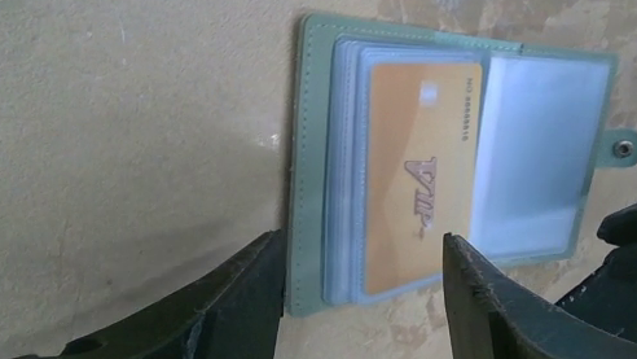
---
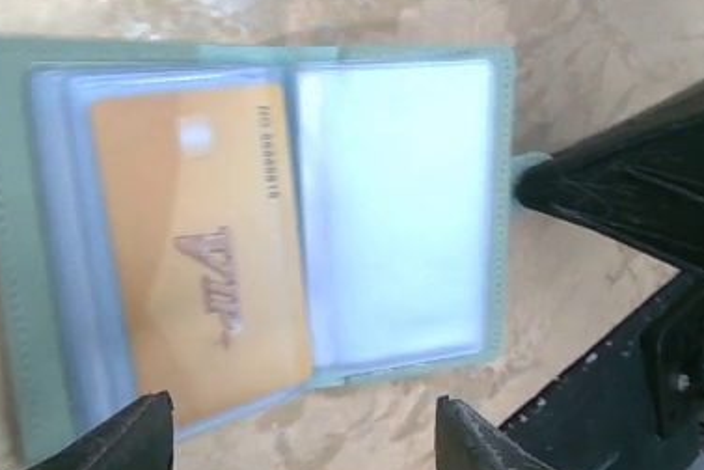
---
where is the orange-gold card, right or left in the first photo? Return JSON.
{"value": "right"}
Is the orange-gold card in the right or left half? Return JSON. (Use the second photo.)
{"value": "left"}
